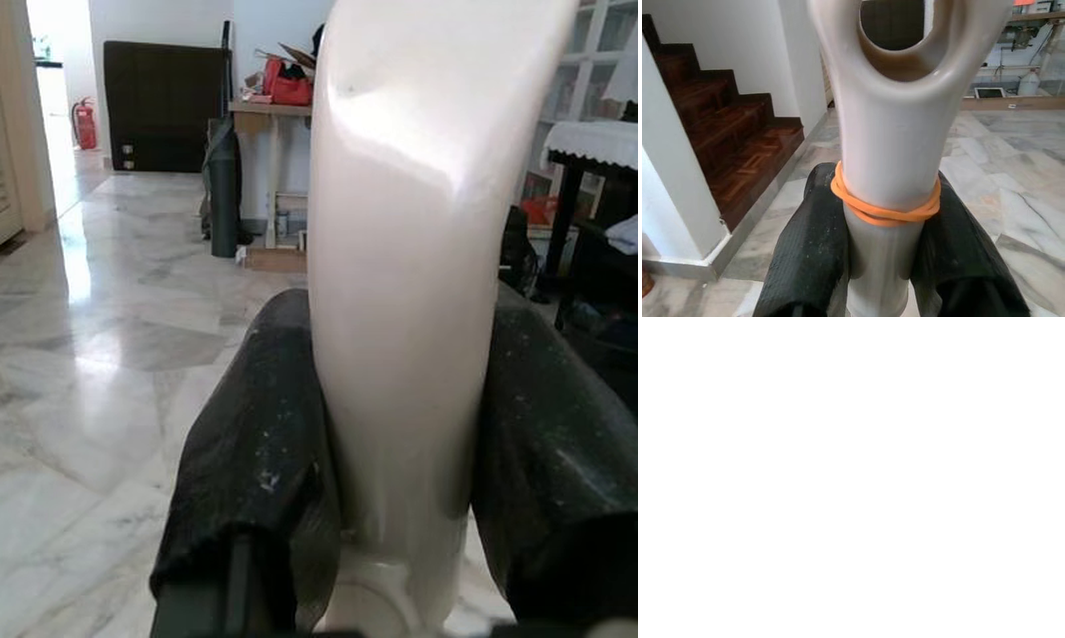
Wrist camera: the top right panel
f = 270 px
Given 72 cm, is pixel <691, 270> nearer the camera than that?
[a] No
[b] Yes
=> [a]
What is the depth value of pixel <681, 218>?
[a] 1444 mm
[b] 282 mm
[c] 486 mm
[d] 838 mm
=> [d]
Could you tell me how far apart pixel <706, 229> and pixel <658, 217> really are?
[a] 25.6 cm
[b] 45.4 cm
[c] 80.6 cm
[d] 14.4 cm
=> [d]
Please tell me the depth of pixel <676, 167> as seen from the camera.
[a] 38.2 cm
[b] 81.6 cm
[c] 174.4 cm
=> [b]
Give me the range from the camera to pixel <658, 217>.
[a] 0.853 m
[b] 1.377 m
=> [a]
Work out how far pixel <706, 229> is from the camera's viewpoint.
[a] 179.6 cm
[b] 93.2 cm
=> [b]
